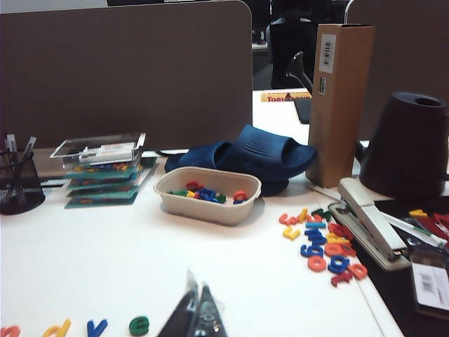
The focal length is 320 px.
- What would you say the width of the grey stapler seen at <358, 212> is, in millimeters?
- 52 millimeters
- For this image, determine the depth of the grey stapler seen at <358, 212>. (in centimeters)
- 48 centimeters
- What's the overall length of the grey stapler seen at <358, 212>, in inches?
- 6 inches
